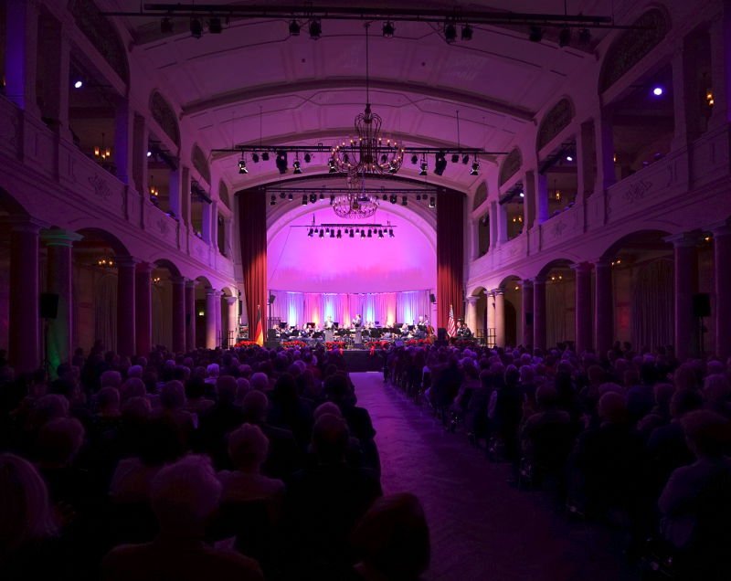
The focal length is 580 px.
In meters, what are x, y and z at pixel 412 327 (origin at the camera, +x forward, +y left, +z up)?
(29.08, -2.37, -1.87)

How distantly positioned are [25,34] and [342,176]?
18.9m

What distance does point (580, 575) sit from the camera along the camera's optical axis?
3879mm

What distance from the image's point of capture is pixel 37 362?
8.98 meters

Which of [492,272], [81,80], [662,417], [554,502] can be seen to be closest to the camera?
[662,417]

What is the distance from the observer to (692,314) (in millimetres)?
10609

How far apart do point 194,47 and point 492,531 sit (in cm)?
1388

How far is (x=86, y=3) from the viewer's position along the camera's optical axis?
11.2 m

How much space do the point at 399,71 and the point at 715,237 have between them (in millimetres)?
10602

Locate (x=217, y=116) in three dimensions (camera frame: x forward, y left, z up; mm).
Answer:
(18906, 4868, 5707)

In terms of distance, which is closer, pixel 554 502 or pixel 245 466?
pixel 245 466

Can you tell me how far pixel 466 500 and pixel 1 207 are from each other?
938cm

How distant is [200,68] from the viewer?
1573cm

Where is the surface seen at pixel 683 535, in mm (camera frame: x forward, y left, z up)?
(3049, -1679, -1297)

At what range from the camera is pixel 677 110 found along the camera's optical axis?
10836 millimetres

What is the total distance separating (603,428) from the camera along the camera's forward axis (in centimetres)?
409

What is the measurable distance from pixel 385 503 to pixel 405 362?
12.7m

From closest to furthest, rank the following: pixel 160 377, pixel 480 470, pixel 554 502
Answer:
1. pixel 554 502
2. pixel 480 470
3. pixel 160 377

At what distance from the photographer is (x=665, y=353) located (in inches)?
432

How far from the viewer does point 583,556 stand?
4.20m

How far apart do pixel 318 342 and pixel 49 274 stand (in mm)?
15002

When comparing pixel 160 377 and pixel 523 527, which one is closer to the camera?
pixel 523 527

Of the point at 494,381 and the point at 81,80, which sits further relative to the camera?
the point at 81,80
